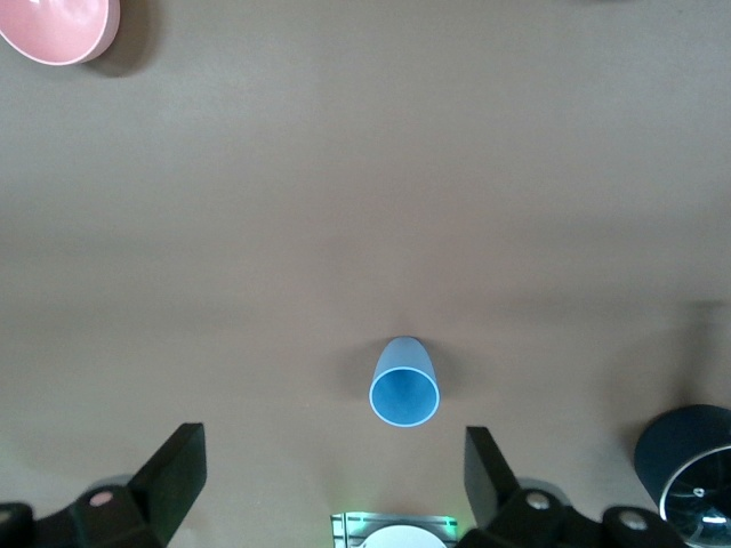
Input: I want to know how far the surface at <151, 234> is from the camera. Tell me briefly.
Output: 22.5 in, roughly.
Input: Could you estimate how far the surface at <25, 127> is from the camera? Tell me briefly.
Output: That's 21.3 in.
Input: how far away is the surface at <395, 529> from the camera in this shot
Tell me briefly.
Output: Estimated at 26.5 in.
